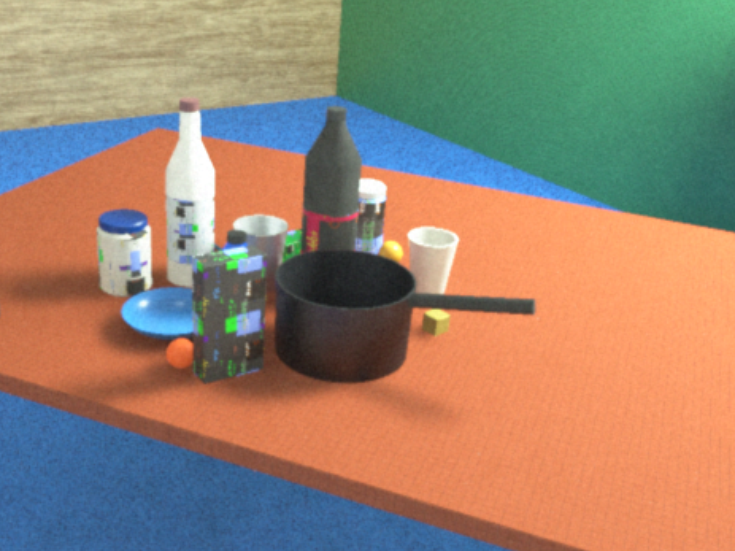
<question>Which is nearer in depth, the spot at 245,294 or the bowl located at 161,313?</question>
<answer>The spot at 245,294.</answer>
<question>Estimate the distance that separates the bottle located at 330,188 and the pot located at 357,332.</question>
<answer>Around 0.9 ft.</answer>
<question>Would you say the bottle located at 330,188 sits under 2.2 ft away from the camera?</question>
<answer>No.</answer>
<question>Is the spot at 246,516 more remote from the camera than the spot at 175,238?</question>
<answer>Yes.</answer>
<question>Estimate the real-world distance between the bowl located at 161,313 and the jar located at 124,253.</question>
<answer>Around 0.4 ft.</answer>
<question>If I drew a straight line from the spot at 246,516 to the spot at 626,353, how long would it be?</question>
<answer>Around 3.3 ft.</answer>
<question>How far are the spot at 181,324 and the spot at 345,224 from each other?</question>
<answer>Around 1.0 ft.</answer>
